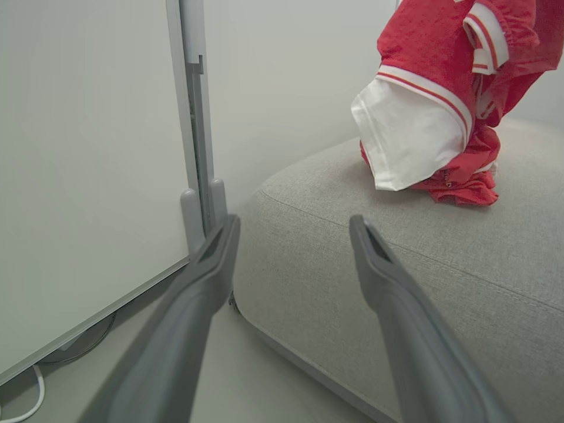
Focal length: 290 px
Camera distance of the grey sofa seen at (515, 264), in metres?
0.253
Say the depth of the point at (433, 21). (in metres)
0.271
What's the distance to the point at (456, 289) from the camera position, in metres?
0.263
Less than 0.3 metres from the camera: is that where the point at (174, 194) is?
No.
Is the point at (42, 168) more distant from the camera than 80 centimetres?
No.
